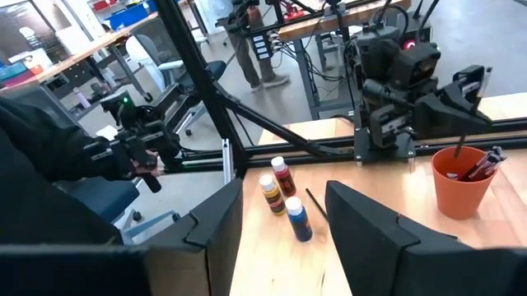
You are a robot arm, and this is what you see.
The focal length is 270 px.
Across the image, toward the blue paint bottle, which way does the orange cup need to go? Left or right?
1: right
2: left
2
After the gripper moves 30 cm in its pointing direction, are the fingertips beyond the point level with the orange cup?
1: No
2: Yes
2
